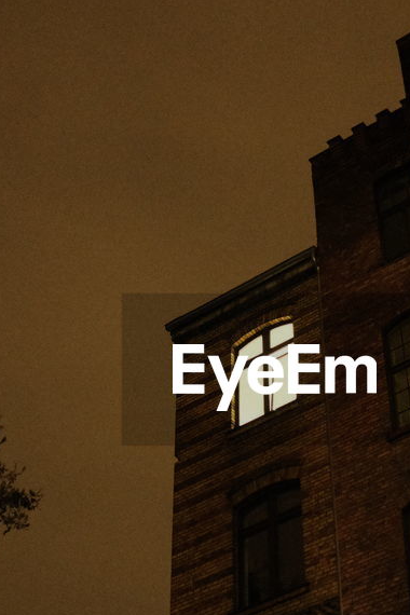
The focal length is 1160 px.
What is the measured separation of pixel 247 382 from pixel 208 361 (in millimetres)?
1279

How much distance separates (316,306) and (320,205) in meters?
1.85

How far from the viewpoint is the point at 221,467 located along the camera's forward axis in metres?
19.5

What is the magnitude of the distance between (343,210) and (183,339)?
167 inches

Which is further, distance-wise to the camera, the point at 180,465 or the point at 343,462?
the point at 180,465

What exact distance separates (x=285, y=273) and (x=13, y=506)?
24.7 ft

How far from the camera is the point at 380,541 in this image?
15.9m

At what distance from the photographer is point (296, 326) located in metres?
19.9

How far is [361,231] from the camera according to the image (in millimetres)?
19336

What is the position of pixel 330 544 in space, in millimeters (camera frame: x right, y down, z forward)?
(1843, 3474, 16739)

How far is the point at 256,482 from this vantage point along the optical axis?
1858cm

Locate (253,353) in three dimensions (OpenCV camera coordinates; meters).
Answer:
(0.86, 0.82, 20.61)

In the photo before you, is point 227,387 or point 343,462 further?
point 227,387

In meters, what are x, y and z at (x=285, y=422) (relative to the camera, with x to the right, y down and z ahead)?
(1.32, 1.88, 18.81)

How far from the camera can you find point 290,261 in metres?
20.6

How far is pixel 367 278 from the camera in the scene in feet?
61.2

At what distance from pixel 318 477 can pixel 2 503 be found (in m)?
5.11

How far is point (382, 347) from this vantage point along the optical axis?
17726mm

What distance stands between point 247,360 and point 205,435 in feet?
5.08

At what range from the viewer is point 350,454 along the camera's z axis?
56.2 ft
